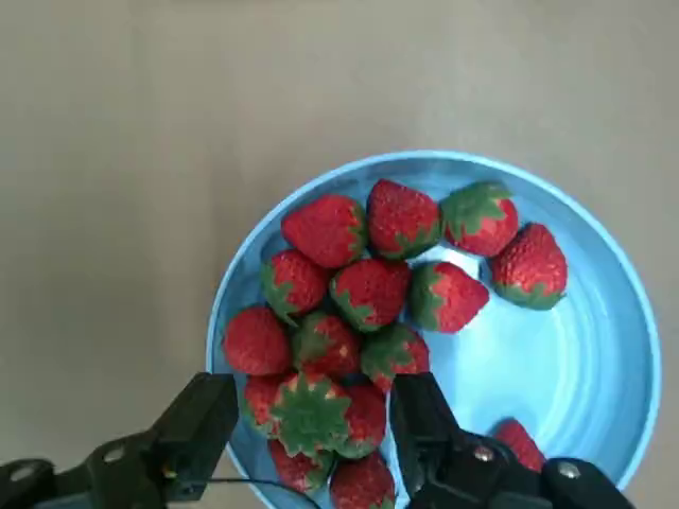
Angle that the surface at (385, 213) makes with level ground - 38 deg
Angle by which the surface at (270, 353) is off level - 21 deg
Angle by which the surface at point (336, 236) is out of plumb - 86 deg
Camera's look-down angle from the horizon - 80 deg
